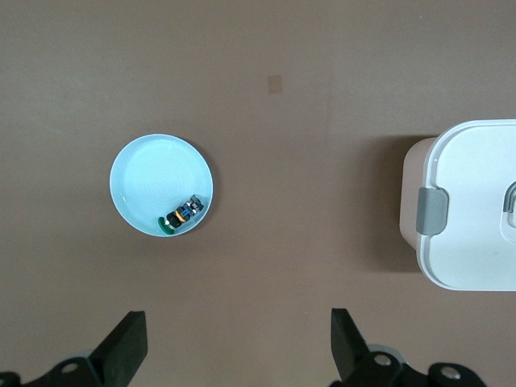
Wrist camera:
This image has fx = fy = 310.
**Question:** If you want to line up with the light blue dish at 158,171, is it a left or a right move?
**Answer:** Left

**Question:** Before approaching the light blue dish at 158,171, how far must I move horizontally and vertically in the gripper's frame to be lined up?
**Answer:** 18 cm left, 7 cm up

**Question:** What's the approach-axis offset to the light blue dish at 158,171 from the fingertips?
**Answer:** 41 cm

